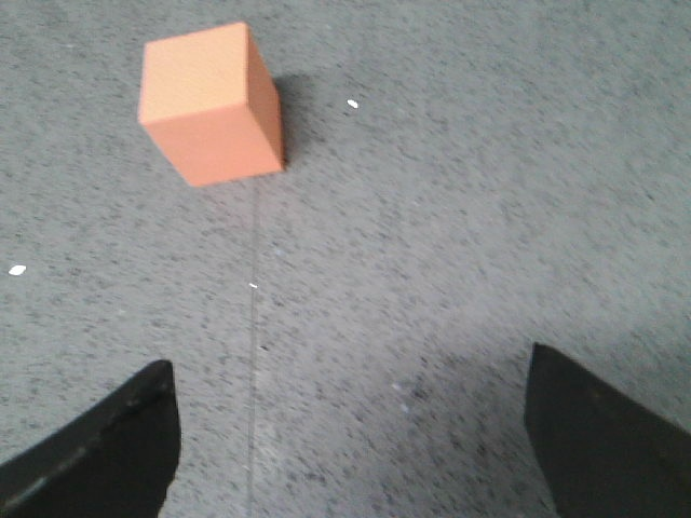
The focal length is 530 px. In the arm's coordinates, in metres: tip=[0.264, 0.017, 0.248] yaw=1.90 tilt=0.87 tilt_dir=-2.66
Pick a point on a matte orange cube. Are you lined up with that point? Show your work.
Matte orange cube: pixel (209, 105)
Going straight down, the gripper lands at: (410, 467)
Offset right in the image ≈ -0.087 m
Offset up in the image ≈ 0.170 m
Image right, in the arm's axes = (cos(yaw), sin(yaw)) = (cos(1.90), sin(1.90)) = (-0.323, 0.946)
Image up, in the arm's axes = (-sin(yaw), cos(yaw)) = (-0.946, -0.323)
Move = offset right × image right + offset up × image up = -0.087 × (-0.323, 0.946) + 0.170 × (-0.946, -0.323) = (-0.133, -0.137) m
Goal = tip + move = (0.264, 0.017) + (-0.133, -0.137) = (0.131, -0.120) m
Distance to move = √((-0.133)² + (-0.137)²) = 0.191 m
Lined up (within 0.02 m)? 0.191 ≥ 0.02, so no
